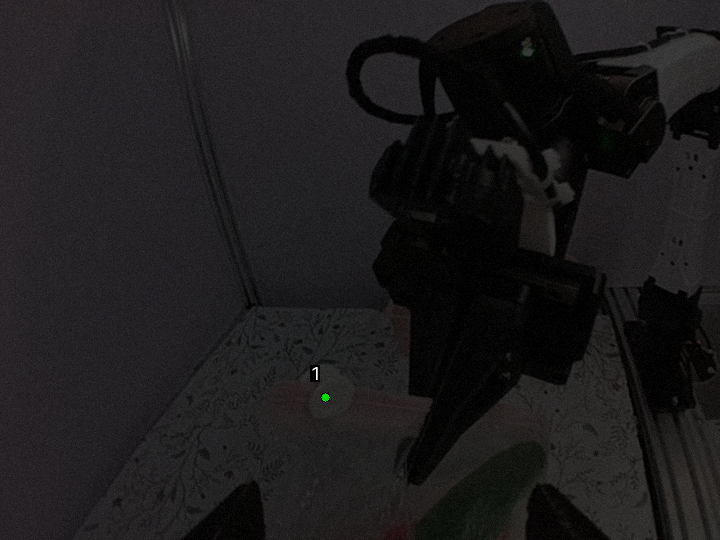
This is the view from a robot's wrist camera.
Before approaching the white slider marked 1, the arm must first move 2.0 cm to the left and 0.8 cm up.
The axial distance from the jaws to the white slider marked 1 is 3.3 cm.
